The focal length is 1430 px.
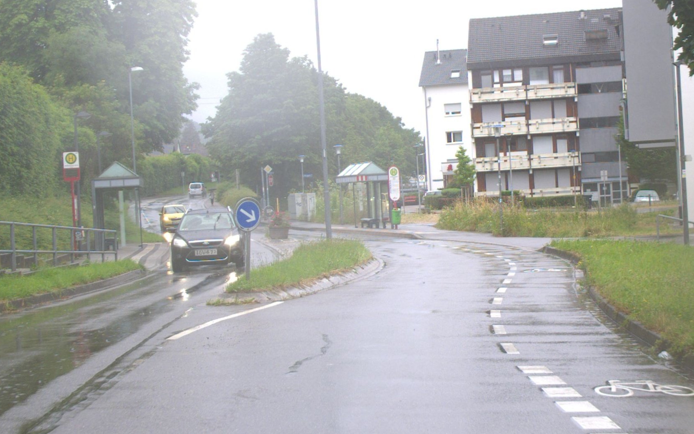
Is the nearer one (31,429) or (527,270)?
(31,429)

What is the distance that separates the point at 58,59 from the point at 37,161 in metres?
28.5

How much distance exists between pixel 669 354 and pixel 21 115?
33.8 m

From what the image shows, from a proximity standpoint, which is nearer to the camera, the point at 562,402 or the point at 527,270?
the point at 562,402

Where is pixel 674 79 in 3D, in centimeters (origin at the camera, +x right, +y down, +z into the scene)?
(1210, -505, 5272)

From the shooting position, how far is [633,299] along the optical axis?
57.9 ft

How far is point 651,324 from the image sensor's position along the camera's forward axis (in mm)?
15245

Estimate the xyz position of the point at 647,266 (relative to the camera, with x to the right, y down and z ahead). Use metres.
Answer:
(4.73, 0.78, 22.46)

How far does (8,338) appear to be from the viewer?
22.5m

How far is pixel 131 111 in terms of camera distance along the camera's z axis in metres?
77.9

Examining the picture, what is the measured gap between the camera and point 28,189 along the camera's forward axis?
45992 millimetres

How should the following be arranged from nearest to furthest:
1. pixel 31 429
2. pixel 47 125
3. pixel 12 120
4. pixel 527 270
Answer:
1. pixel 31 429
2. pixel 527 270
3. pixel 12 120
4. pixel 47 125

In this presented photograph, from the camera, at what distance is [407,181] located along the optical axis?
65359 millimetres

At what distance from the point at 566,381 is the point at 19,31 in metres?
65.9

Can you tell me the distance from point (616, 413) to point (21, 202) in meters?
29.3

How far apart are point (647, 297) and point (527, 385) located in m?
5.84

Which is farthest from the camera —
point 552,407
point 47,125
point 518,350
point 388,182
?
point 388,182

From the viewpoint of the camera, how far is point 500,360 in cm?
1392

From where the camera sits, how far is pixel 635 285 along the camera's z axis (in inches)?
749

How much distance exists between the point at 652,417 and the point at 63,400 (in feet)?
15.3

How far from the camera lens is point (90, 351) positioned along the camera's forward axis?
43.4 m

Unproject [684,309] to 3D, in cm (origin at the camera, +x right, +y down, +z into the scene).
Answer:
(372, 101, 1576)

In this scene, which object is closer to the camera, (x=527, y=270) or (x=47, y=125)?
(x=527, y=270)
